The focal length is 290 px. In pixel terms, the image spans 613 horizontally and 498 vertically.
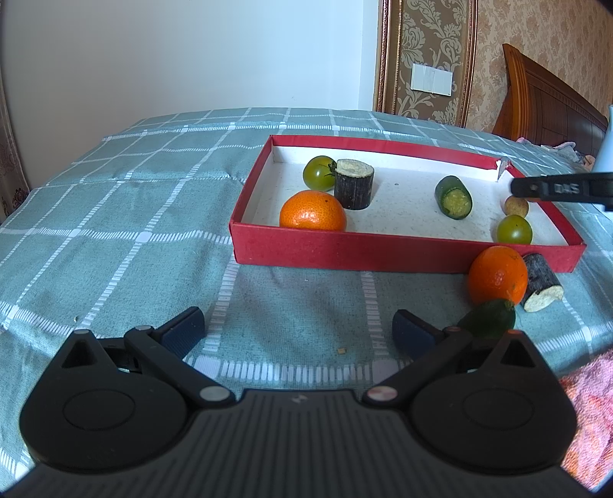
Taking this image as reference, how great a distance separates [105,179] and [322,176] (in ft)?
0.910

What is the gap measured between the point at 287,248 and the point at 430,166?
236 mm

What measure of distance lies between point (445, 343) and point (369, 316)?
0.076m

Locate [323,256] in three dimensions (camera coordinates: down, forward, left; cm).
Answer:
(0.9, 17.6, -1.5)

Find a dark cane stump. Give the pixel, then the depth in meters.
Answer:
(353,183), 0.224 meters

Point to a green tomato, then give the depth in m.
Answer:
[319,172], 0.244 m

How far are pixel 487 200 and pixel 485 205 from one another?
1.7 centimetres

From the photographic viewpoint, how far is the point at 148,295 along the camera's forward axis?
6.36 inches

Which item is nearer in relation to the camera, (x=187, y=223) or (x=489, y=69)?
(x=187, y=223)

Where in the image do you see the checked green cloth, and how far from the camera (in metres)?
[115, 215], 0.237 metres

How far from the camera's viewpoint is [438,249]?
0.163 metres

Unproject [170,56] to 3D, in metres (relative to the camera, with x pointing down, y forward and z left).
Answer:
(-0.525, 0.622, 0.362)

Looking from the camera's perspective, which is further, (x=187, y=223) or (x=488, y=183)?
(x=488, y=183)

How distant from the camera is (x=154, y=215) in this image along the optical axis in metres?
0.236

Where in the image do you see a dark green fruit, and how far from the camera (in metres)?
(489, 320), 0.117 metres

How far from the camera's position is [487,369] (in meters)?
0.061

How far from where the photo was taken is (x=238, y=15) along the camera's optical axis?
592 mm

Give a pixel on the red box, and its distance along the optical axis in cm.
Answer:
[383,253], 17.0 cm

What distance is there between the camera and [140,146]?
0.400m

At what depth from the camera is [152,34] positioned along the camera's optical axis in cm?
56.4

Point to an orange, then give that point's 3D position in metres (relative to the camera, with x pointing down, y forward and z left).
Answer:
(313, 211), at (-0.019, 0.171, -0.009)

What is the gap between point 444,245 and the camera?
160mm
